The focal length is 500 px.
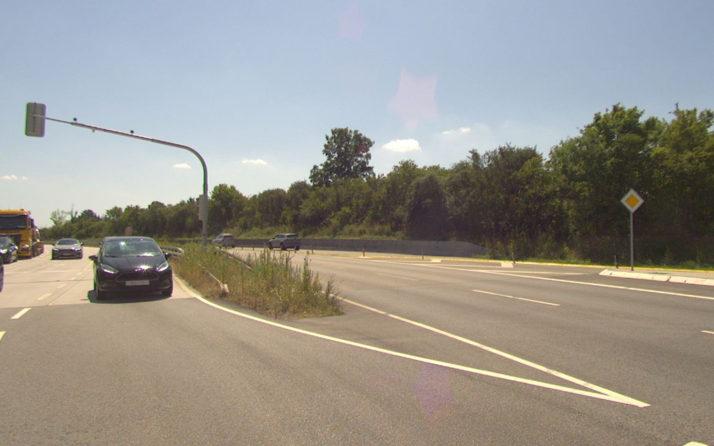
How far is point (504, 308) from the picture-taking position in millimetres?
9807

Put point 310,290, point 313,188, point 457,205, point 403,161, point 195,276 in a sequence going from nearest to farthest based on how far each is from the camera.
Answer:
point 310,290 < point 195,276 < point 457,205 < point 403,161 < point 313,188

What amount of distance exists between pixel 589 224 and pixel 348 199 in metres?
26.6

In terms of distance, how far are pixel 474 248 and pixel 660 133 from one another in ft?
45.8

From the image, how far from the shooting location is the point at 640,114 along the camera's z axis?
33642mm

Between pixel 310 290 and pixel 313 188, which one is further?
pixel 313 188

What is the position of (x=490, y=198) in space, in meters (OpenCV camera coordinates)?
(9.29, -1.63, 34.68)

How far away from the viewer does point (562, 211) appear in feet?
116

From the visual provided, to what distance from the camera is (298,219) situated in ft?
200

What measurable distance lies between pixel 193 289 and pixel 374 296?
559cm

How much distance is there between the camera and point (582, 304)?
10152mm

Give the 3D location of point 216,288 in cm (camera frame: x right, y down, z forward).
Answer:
(-359, 163, 1290)

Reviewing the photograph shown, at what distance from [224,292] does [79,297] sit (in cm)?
369

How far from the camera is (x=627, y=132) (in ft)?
107

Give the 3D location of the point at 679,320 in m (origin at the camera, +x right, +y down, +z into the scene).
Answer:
(5.31, 1.56, 8.16)

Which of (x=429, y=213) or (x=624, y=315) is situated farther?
(x=429, y=213)

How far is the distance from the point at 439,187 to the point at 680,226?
17.0 m

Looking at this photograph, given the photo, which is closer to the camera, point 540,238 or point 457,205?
point 540,238

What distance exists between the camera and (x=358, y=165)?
64.0 metres

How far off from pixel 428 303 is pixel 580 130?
25.6 meters

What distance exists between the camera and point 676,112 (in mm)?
30871

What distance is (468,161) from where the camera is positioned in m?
36.9

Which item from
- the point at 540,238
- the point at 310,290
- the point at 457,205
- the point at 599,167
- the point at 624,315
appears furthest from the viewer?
the point at 457,205
